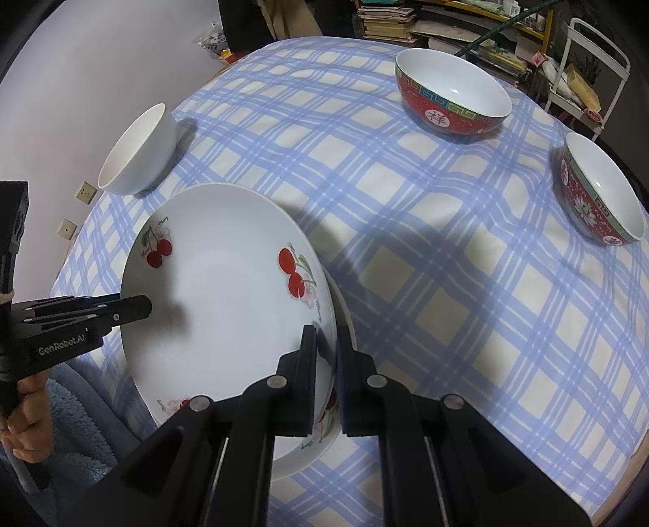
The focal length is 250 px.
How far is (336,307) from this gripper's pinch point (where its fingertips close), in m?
0.017

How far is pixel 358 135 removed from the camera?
0.635ft

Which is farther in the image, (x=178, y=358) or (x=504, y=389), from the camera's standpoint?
(x=178, y=358)

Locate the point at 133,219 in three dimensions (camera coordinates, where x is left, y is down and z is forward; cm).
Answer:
(24.5, -6.4, 24.7)

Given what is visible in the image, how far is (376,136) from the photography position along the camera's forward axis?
191 mm

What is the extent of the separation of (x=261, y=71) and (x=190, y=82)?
3.017 feet

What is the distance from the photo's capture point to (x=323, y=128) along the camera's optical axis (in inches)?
8.07

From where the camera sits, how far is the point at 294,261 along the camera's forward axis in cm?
13.5

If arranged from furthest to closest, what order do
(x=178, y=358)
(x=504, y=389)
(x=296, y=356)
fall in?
1. (x=178, y=358)
2. (x=504, y=389)
3. (x=296, y=356)

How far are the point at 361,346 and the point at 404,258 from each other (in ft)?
0.209

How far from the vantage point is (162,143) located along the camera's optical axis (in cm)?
21.6

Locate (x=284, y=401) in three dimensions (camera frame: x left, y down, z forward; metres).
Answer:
(0.013, 0.043, 0.073)

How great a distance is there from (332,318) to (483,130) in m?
0.193

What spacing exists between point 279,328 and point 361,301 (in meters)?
0.054

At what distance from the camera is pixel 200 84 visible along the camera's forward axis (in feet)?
2.751

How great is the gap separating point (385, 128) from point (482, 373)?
0.209m

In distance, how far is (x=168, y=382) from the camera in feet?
0.509

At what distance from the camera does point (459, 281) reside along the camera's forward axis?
147 mm

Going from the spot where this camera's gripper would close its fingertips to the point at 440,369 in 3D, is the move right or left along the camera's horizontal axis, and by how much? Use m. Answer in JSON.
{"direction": "right", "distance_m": 0.072}

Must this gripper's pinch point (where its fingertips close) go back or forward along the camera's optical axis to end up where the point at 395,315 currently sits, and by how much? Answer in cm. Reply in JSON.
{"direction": "forward", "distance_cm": 2.2}

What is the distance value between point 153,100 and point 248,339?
121.7 centimetres

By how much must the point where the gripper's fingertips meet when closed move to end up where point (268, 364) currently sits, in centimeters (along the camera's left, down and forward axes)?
(3.5, 2.2, 1.4)

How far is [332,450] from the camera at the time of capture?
5.37 inches

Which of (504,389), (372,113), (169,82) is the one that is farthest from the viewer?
(169,82)

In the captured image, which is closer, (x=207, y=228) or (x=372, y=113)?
(x=207, y=228)

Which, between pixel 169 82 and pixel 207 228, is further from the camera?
pixel 169 82

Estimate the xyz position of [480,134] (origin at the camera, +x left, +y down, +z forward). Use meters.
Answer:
(-0.144, -0.125, 0.174)
